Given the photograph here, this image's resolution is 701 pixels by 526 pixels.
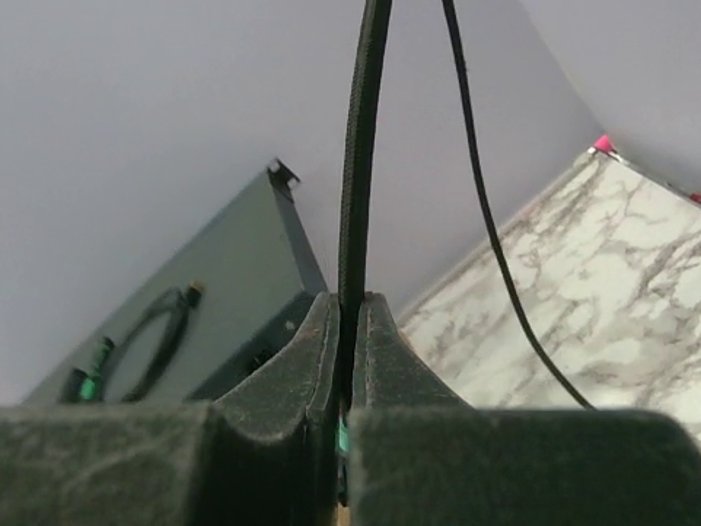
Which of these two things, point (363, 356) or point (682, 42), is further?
point (682, 42)

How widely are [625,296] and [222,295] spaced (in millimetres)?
428

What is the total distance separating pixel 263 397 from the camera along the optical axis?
84 millimetres

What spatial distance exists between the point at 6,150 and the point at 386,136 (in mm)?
444

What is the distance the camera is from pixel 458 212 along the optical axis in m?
0.824

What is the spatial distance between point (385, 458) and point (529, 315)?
0.699 m

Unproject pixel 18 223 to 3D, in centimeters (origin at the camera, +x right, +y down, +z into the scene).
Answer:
(-39.2, -4.7, 68.8)

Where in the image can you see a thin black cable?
(363,101)

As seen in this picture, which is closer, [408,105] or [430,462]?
[430,462]

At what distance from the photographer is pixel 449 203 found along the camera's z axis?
2.672 ft

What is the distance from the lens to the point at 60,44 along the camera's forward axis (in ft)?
1.994

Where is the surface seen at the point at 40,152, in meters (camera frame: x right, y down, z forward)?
(-0.351, -0.126, 0.654)

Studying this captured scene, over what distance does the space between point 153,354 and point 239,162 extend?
0.924 feet

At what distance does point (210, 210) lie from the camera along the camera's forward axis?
2.411 feet

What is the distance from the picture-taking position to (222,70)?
2.153 feet

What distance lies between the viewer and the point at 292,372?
9.5 centimetres

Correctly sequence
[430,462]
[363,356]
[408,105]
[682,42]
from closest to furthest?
[430,462] < [363,356] < [682,42] < [408,105]

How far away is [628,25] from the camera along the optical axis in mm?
526
